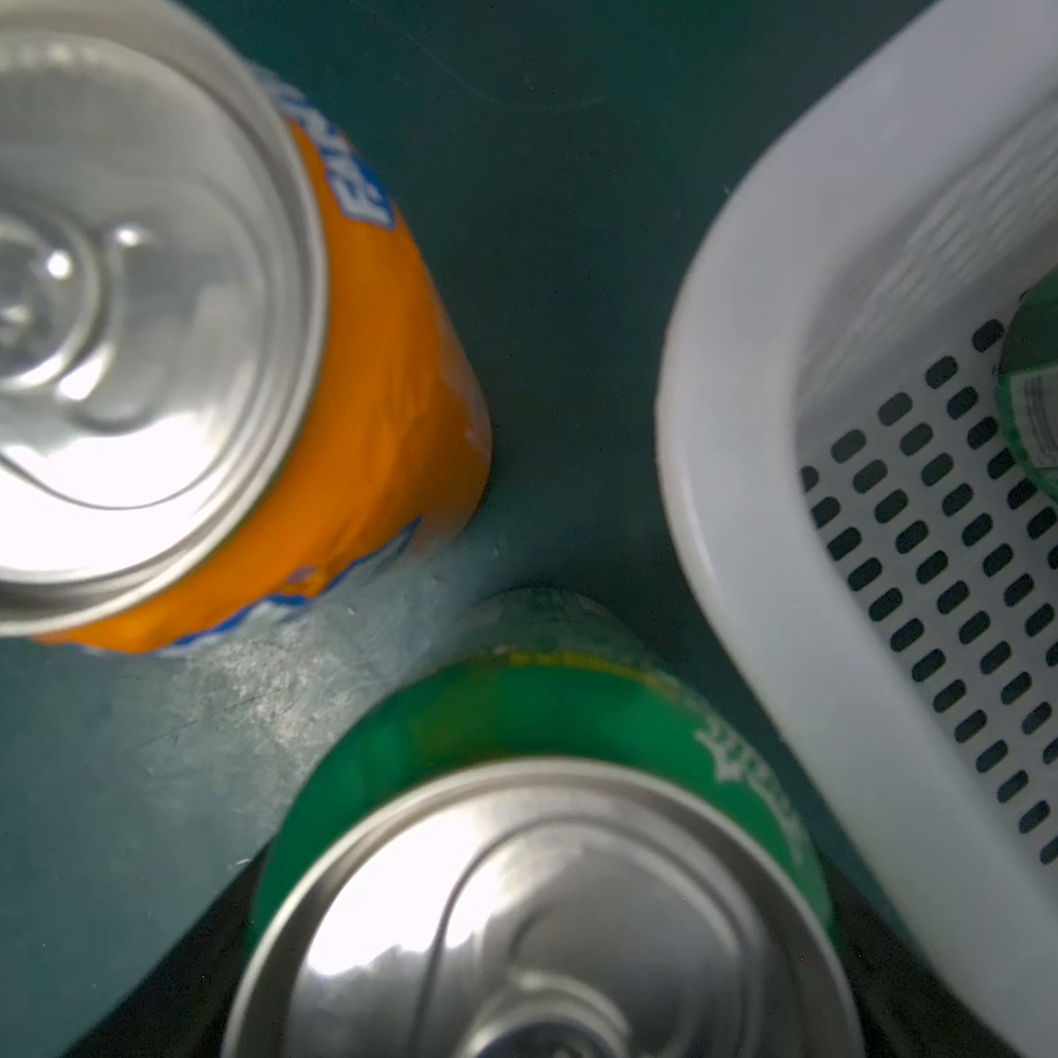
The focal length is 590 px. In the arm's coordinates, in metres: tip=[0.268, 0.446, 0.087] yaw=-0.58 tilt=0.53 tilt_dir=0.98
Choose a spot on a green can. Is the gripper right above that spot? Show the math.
Green can: at (542, 825)
Going straight down, the gripper lands at: (526, 729)
Error right in the picture ≈ 0.001 m
Error up in the picture ≈ 0.020 m, after correcting for the viewing angle (in raw pixels, the point is below the landing spot)
Picture right, in the arm's axes = (cos(yaw), sin(yaw)) = (cos(-0.58), sin(-0.58)) = (0.836, -0.548)
Picture up, in the arm's axes = (-sin(yaw), cos(yaw)) = (0.548, 0.836)
Move = error right × picture right + error up × picture up = 0.001 × (0.836, -0.548) + 0.020 × (0.548, 0.836) = (0.012, 0.016) m
Goal = tip + move = (0.268, 0.446) + (0.012, 0.016) = (0.280, 0.462) m
Distance to move = √(0.012² + 0.016²) = 0.02000 m
Lined up (within 0.02 m)? 0.02000 ≥ 0.02, so no
